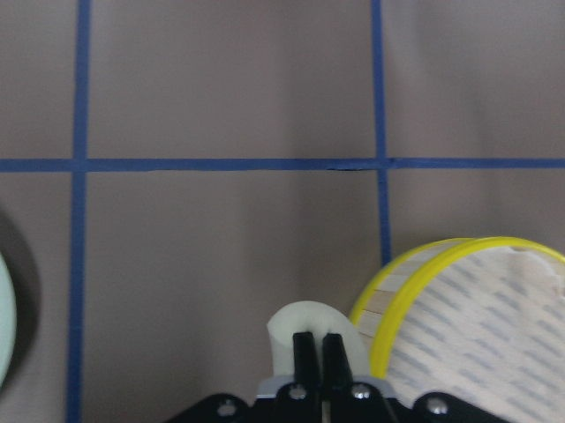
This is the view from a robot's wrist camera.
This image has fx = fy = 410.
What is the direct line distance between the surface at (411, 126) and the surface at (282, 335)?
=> About 27.0cm apart.
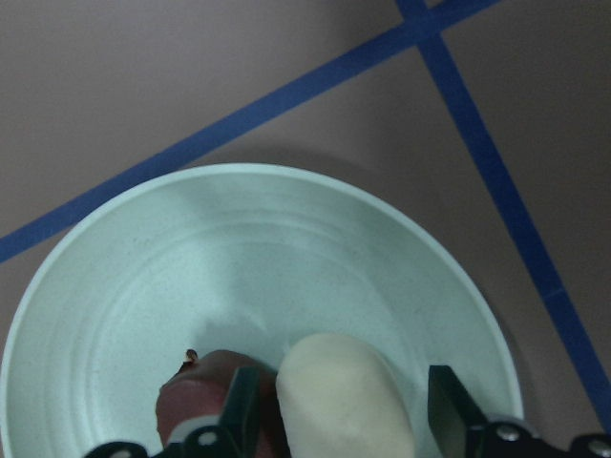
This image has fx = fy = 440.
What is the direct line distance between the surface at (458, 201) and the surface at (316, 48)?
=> About 8.3cm apart.
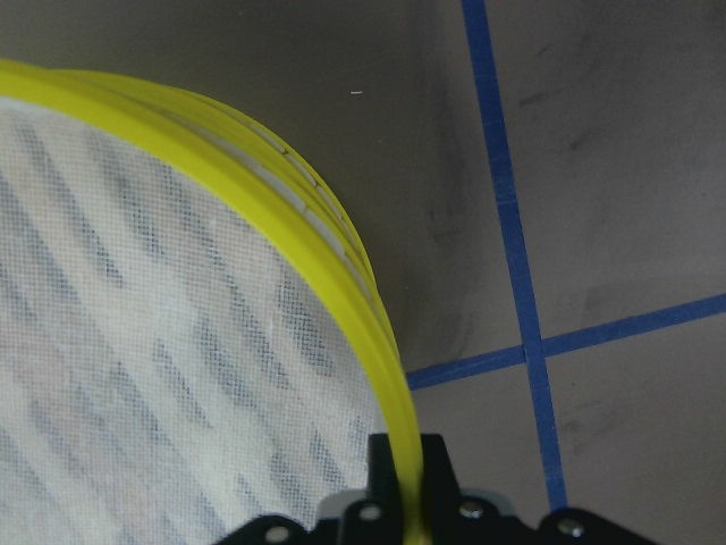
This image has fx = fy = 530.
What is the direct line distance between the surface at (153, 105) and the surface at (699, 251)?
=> About 25.7cm apart.
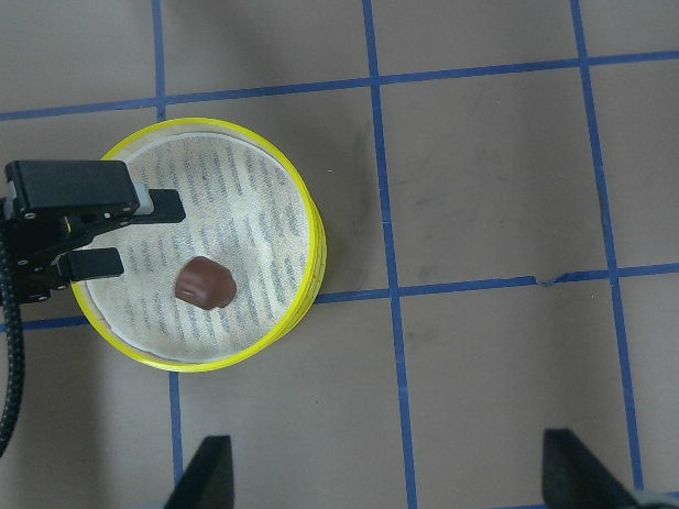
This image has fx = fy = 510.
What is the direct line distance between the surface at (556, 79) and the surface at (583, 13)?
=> About 8.4cm apart.
